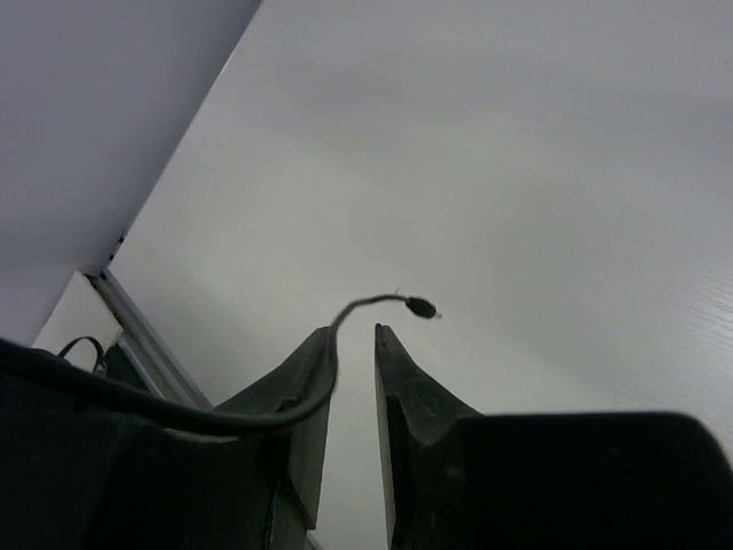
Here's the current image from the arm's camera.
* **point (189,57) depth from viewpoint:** 64 centimeters
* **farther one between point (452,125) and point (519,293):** point (452,125)
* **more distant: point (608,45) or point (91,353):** point (91,353)
